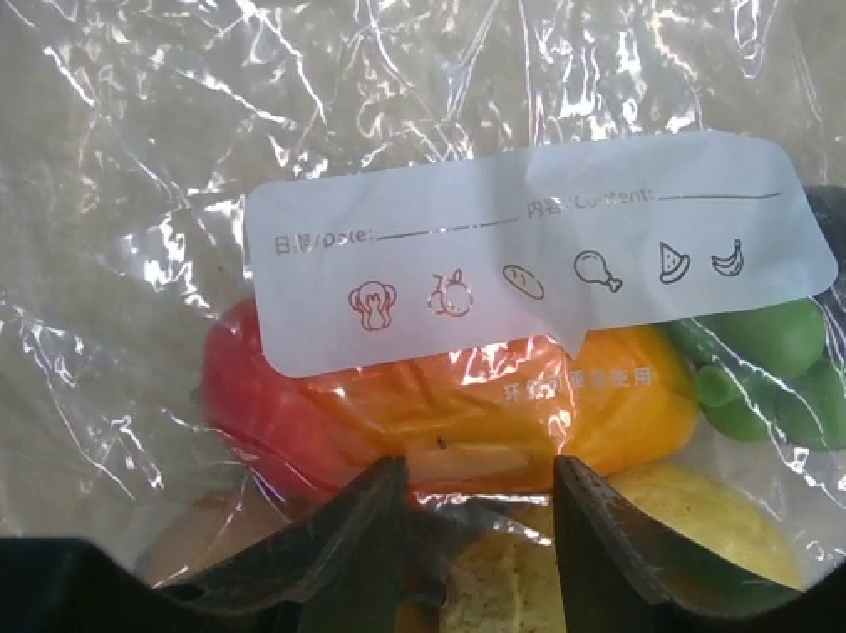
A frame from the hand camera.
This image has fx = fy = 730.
Counting only the direction the gripper points, the white label is ahead of the jaw tips by 1 inch.
Relative to the gripper, the white label is on the right.
